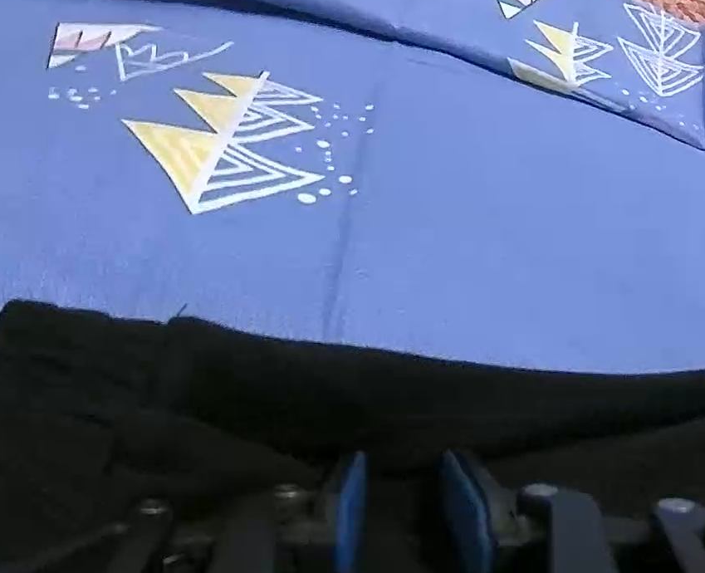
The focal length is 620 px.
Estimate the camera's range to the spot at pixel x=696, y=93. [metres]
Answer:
I'd say 0.439 m.
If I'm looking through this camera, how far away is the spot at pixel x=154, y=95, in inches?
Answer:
About 11.2 in.
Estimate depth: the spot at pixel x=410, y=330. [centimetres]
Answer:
The depth is 19.3 cm.
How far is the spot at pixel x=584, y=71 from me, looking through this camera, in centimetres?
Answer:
Roughly 43.5 cm.
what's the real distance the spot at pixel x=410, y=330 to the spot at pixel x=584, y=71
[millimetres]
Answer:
The distance is about 341 mm.
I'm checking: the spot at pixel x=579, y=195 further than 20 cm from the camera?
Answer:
yes
